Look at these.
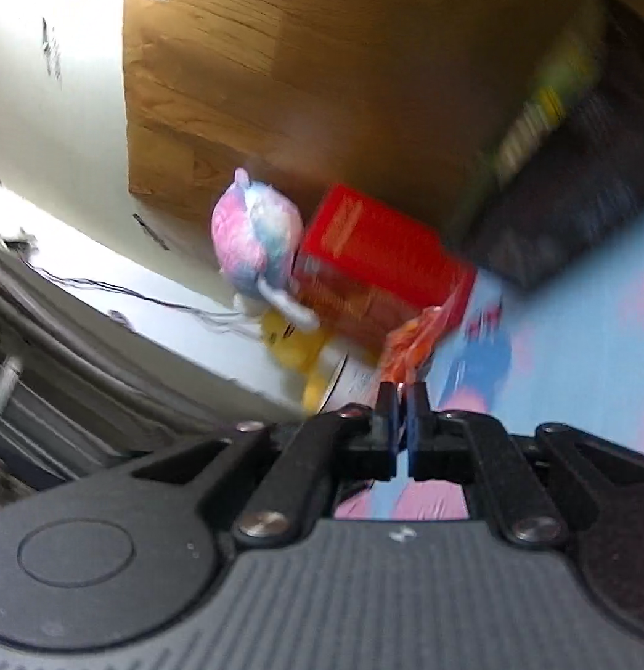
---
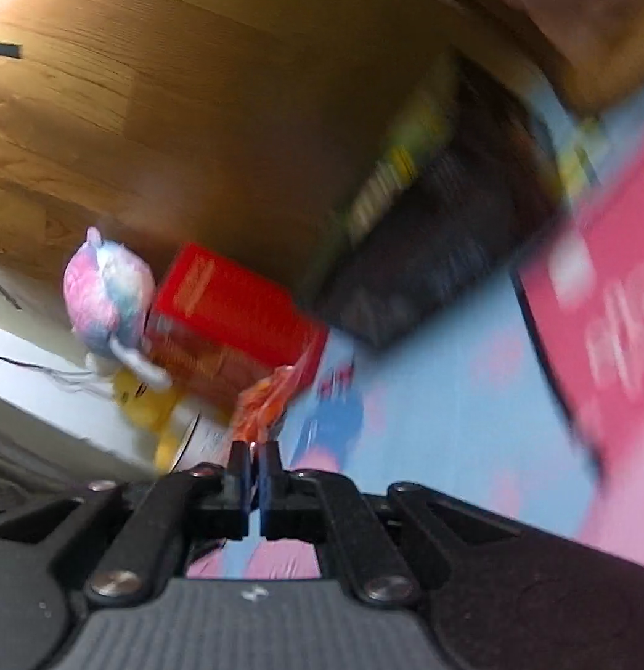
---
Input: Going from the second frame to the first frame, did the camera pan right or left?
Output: left
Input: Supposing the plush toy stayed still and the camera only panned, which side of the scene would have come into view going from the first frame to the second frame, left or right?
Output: right
